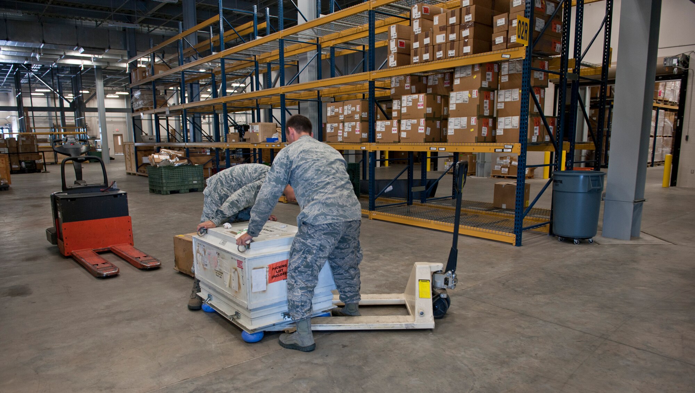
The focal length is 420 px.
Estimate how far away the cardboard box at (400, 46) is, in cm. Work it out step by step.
Edges: (388, 46), (410, 46)
True span ≈ 39.5 cm
Apparent span = 410 − 388 = 22 px
Depth = focal length × true span / apparent span = 420 × 39.5 / 22 = 754.1 cm
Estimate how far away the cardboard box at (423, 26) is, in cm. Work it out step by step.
Edges: (412, 26), (433, 26)
True span ≈ 34.4 cm
Apparent span = 433 − 412 = 21 px
Depth = focal length × true span / apparent span = 420 × 34.4 / 21 = 688.0 cm
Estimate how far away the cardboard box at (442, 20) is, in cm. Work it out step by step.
Edges: (449, 10), (433, 30)
True span ≈ 38.9 cm
Apparent span = √((449 − 433)² + (30 − 10)²) = 26 px
Depth = focal length × true span / apparent span = 420 × 38.9 / 26 = 628.4 cm
